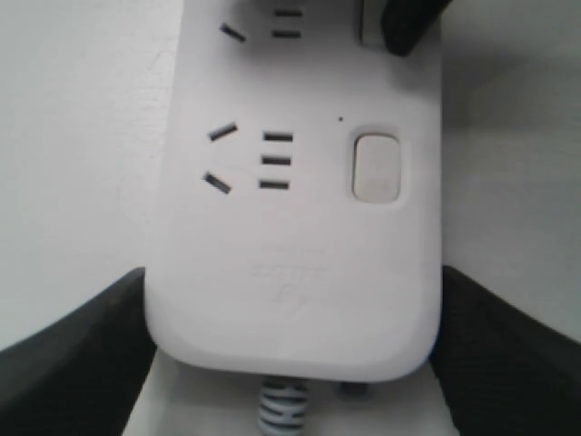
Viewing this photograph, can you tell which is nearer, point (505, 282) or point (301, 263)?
point (301, 263)

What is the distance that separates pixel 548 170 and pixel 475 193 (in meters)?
0.024

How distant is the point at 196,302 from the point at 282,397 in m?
0.034

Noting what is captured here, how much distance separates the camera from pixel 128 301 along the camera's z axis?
0.321 feet

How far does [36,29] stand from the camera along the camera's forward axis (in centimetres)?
15.9

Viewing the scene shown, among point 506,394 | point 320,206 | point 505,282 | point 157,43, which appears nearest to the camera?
point 506,394

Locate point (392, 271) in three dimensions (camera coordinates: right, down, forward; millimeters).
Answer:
(24, 17, 102)

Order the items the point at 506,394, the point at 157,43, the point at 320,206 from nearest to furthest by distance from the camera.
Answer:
1. the point at 506,394
2. the point at 320,206
3. the point at 157,43

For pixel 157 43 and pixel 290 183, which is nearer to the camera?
pixel 290 183

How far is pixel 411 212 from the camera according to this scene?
4.13 inches

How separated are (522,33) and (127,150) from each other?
0.450ft

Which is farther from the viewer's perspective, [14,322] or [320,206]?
[14,322]

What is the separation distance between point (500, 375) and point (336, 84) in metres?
0.073

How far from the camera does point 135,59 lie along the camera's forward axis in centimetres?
15.4

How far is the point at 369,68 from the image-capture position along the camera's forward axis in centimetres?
11.3

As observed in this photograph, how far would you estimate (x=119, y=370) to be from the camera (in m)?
0.094

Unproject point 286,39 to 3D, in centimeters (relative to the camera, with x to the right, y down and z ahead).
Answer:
(-0.1, -4.1, 11.5)

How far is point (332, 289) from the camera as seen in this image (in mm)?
101

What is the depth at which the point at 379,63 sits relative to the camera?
11.3 centimetres

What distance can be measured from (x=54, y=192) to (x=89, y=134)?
21 mm

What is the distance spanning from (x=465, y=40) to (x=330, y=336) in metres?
0.111

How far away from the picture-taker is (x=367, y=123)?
0.110m

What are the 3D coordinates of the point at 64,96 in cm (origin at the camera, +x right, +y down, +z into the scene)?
(-7.5, -3.4, 15.2)
